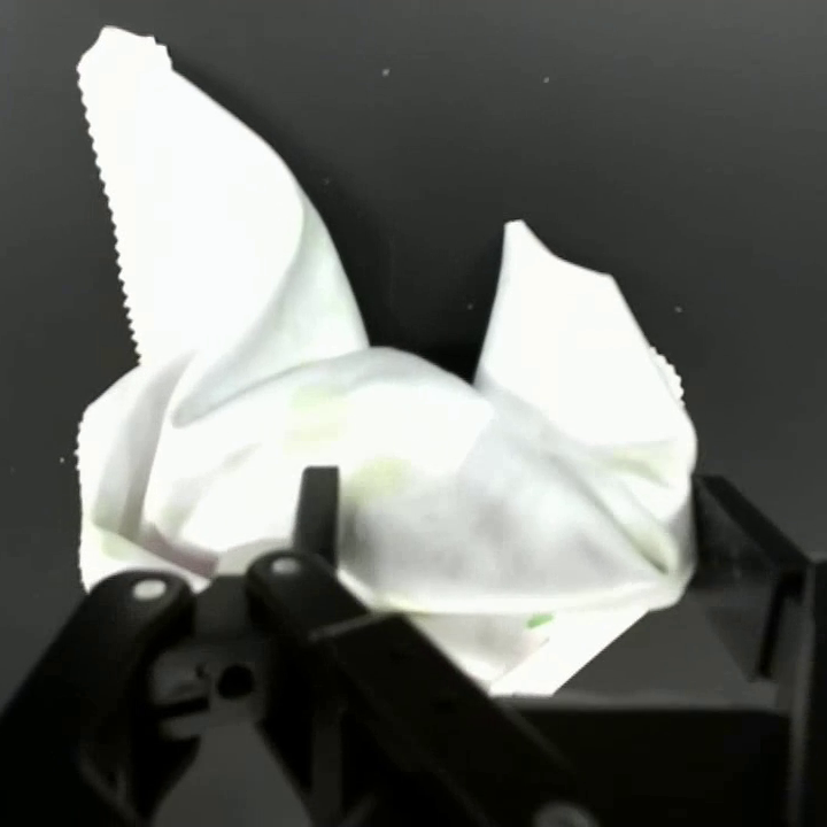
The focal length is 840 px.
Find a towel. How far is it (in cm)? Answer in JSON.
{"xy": [385, 426], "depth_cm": 16.1}
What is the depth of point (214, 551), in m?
0.158
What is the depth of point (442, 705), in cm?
8.7
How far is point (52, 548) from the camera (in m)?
0.245
